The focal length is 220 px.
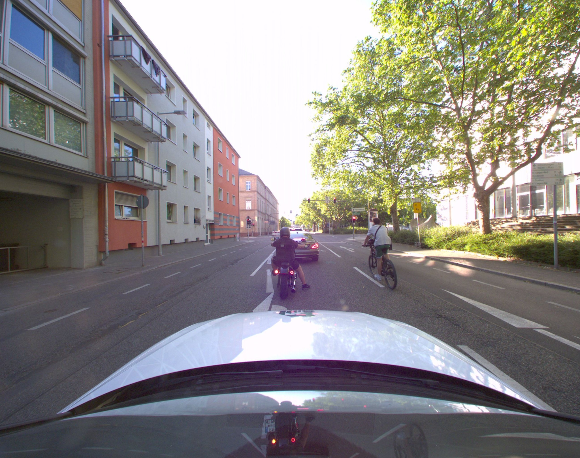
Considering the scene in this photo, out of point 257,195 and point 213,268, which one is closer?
point 213,268

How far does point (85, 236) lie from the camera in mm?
8910

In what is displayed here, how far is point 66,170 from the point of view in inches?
290

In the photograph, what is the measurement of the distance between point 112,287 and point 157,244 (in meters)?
7.45

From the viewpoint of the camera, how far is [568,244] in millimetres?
7480

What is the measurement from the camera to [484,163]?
39.4 ft

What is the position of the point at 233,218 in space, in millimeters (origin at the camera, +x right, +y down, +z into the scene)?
(-8077, -1163, 28722)

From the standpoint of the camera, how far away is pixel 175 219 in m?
15.4

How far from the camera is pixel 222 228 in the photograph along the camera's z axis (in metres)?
24.7

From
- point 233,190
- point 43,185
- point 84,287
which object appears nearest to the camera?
point 84,287

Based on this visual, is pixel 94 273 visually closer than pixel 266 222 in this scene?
Yes

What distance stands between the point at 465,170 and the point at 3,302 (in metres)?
20.4

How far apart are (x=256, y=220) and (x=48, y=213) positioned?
39.5 m

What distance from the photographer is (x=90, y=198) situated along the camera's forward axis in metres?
9.19

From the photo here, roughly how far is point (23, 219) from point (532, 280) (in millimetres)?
18498

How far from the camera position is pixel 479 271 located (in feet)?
25.4

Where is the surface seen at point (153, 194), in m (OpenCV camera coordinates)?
(-8.38, -1.97, 12.96)

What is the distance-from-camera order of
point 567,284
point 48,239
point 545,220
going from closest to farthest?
point 567,284, point 48,239, point 545,220

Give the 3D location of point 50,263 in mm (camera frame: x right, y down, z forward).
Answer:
(-10130, 1466, 9032)

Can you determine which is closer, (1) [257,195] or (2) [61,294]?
(2) [61,294]

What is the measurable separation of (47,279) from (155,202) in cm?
678

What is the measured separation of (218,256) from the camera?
13268mm

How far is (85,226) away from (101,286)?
4052 mm
